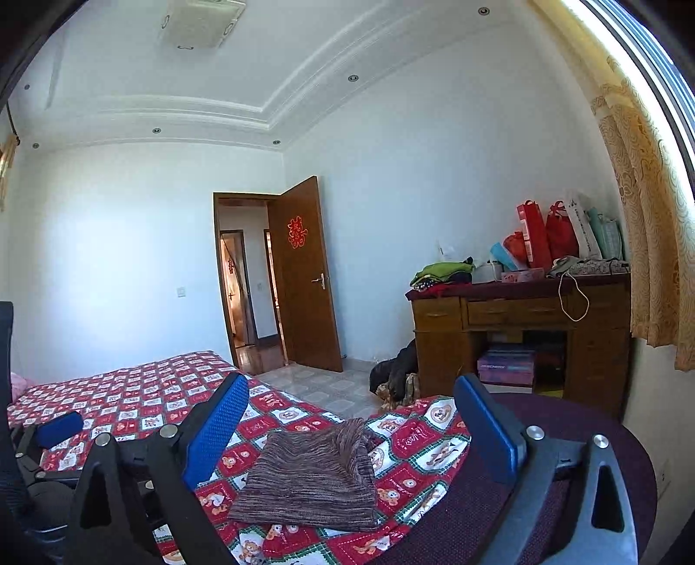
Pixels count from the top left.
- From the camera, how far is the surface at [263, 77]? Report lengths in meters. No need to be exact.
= 1.68
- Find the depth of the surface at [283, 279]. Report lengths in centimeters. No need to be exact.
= 306
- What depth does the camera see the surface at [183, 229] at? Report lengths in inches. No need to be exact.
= 88
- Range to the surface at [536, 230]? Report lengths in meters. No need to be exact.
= 1.10
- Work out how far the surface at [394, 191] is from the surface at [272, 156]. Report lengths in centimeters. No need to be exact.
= 195
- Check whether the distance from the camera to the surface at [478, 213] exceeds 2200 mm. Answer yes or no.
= no
